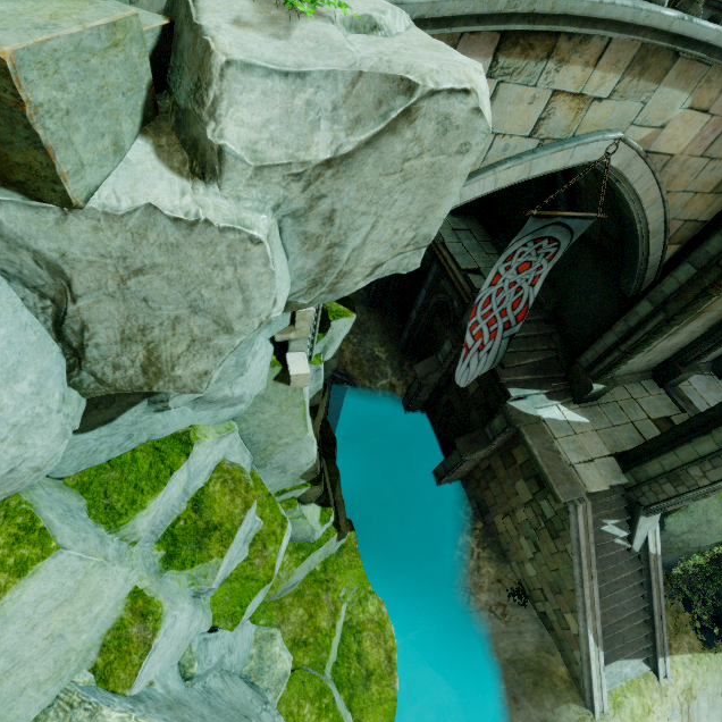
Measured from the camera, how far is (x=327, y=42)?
239cm

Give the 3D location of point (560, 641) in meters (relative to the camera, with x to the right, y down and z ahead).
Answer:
(5.85, 8.25, 10.66)

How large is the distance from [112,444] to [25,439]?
2192 mm

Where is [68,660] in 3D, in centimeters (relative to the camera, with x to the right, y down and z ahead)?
(-295, 302, 367)

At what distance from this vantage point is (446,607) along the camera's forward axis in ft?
40.3

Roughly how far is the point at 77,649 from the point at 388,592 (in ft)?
35.4

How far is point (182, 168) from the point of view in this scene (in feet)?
7.83

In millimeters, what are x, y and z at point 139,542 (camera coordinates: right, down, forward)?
(-2762, 2255, 4524)

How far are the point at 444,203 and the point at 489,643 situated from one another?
1398cm

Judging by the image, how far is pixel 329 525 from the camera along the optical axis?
9649 millimetres

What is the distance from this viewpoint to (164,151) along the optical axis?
2.41 meters

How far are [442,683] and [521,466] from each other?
7.16 meters

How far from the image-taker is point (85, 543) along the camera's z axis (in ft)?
12.1

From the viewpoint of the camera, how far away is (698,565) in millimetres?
12981

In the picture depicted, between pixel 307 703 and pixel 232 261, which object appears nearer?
pixel 232 261

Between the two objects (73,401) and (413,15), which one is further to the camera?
(413,15)

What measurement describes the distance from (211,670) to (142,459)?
3.68 metres

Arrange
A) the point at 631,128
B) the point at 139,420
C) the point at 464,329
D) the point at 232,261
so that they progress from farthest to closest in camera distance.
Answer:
the point at 464,329
the point at 631,128
the point at 139,420
the point at 232,261

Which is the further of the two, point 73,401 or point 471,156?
point 73,401

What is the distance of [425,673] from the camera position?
11.3 meters

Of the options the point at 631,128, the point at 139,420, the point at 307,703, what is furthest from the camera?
the point at 307,703

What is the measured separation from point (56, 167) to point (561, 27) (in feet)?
18.1

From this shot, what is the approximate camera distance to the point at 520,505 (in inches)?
459
